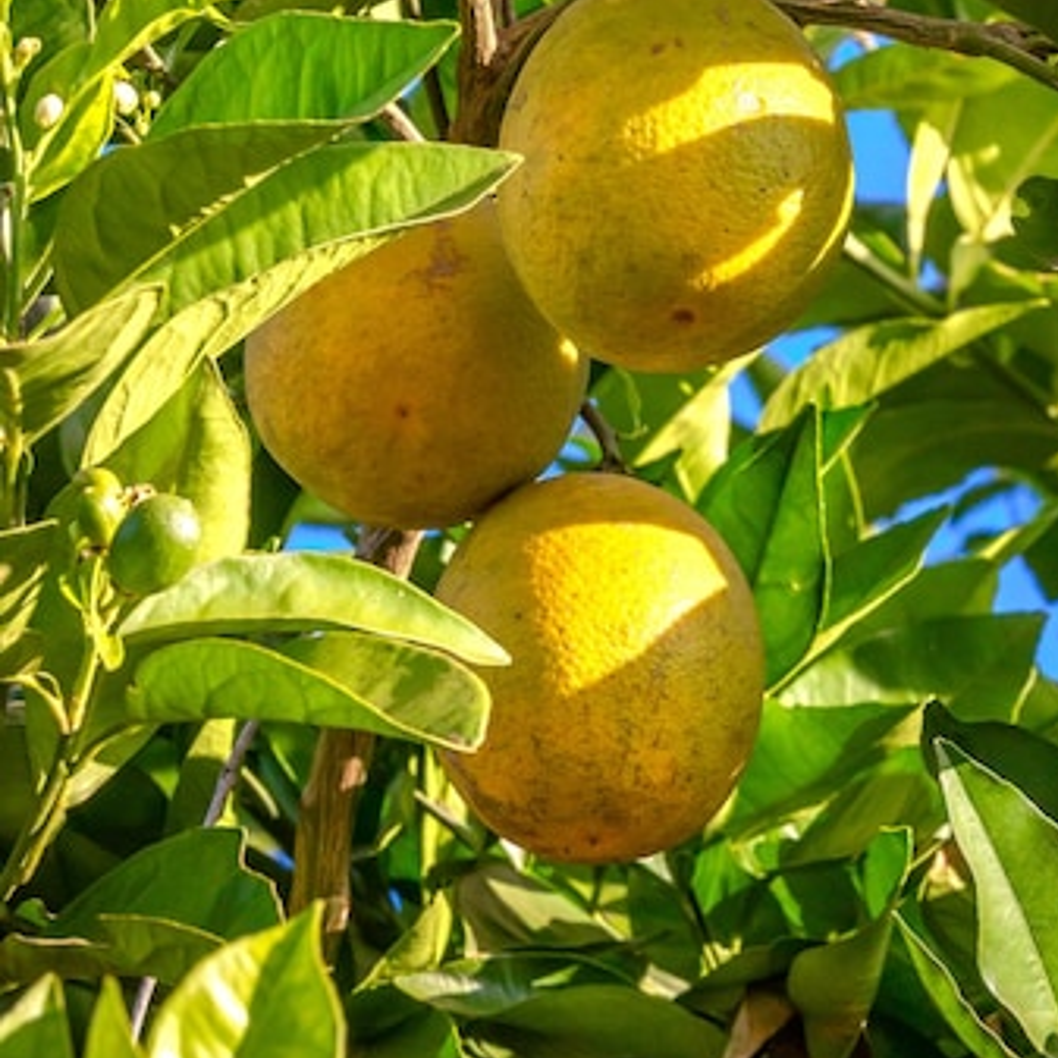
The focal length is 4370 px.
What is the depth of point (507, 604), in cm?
95.6
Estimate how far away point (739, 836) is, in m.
1.101
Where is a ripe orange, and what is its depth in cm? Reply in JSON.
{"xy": [673, 171], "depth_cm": 92.8}
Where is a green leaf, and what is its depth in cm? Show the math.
Position in the image: (246, 205)
Edges: (54, 237), (510, 161)
Apparent size = sqrt((510 - 54)^2 + (237 - 161)^2) = 462 px
Physical size ≈ 8.5 cm
Distance = focal length * physical size / apparent size = 4370 * 8.5 / 462 = 80.4 cm
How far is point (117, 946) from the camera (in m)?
0.848
